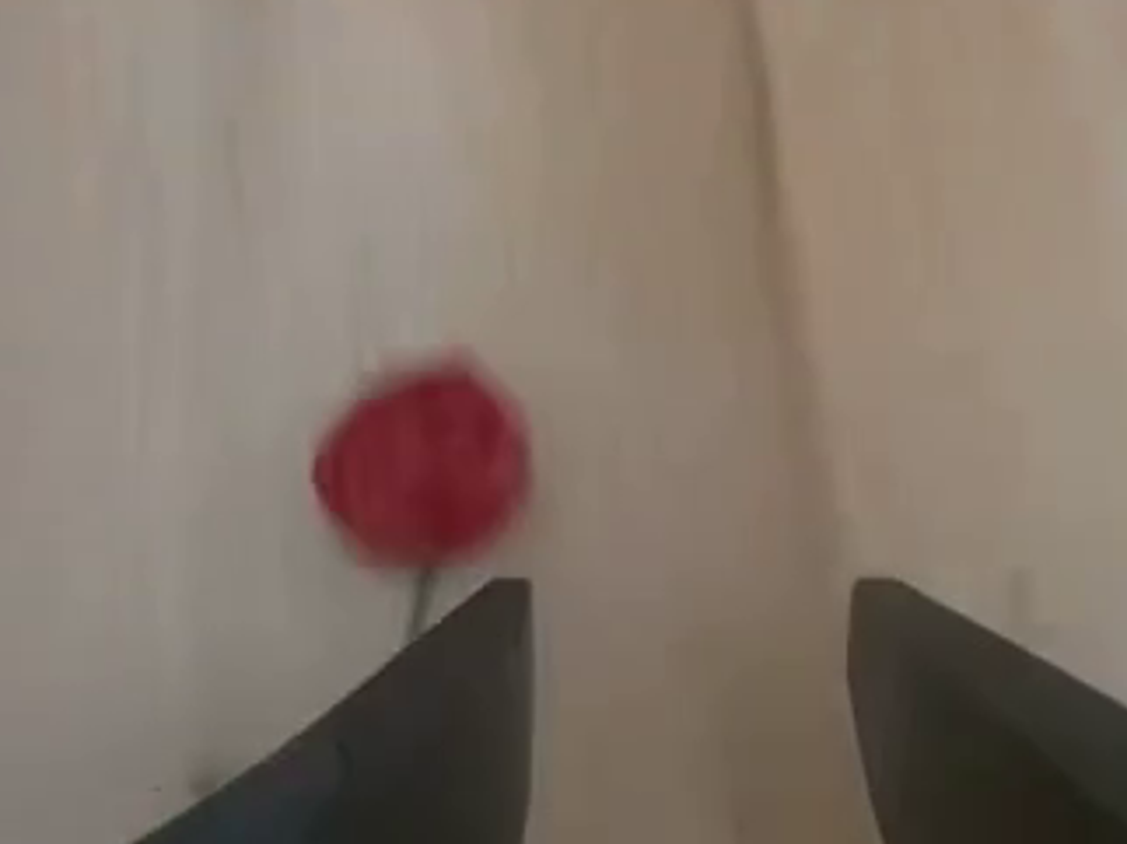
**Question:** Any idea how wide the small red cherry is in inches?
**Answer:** 1.0in

